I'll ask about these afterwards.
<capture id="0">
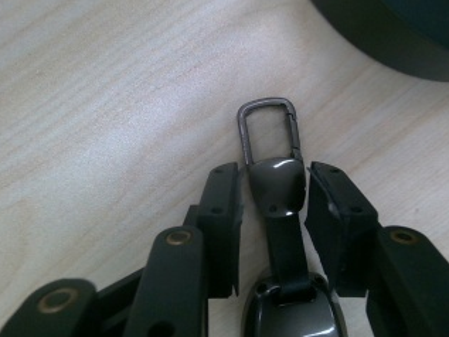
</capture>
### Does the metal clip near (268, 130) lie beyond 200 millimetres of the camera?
no

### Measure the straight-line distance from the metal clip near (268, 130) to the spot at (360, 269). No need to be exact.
59 millimetres

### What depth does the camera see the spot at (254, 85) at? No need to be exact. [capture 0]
112 millimetres

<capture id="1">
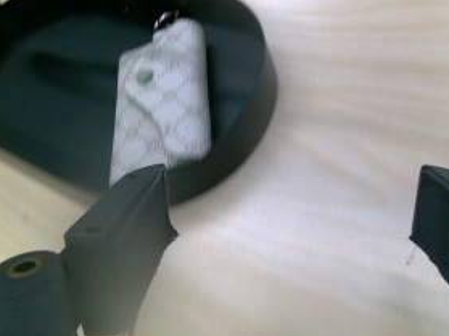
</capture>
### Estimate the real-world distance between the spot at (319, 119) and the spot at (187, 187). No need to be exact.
82 millimetres

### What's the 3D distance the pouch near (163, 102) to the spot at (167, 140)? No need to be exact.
27 millimetres

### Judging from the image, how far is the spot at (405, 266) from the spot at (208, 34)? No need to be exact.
197 millimetres

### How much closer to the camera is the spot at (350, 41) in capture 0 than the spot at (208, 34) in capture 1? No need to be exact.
143 millimetres

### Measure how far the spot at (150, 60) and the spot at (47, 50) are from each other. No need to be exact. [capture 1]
154 millimetres

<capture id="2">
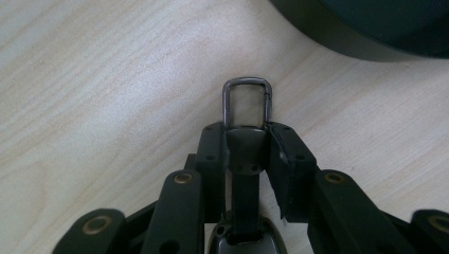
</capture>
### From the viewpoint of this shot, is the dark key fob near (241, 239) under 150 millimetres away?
yes

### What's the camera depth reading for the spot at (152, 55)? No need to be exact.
98 millimetres

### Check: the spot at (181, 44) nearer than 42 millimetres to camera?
no

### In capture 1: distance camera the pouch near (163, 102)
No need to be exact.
206 millimetres

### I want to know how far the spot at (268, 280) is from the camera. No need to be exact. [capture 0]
92 millimetres

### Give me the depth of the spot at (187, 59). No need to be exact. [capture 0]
110 millimetres

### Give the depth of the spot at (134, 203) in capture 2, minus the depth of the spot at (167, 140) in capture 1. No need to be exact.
-79 millimetres

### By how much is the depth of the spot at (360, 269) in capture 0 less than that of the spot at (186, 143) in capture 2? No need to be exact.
34 millimetres

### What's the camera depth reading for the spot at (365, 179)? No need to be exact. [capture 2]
117 millimetres

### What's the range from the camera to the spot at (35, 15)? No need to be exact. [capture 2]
93 millimetres

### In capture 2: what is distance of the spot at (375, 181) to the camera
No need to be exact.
118 millimetres

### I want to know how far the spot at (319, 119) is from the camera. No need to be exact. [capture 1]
192 millimetres

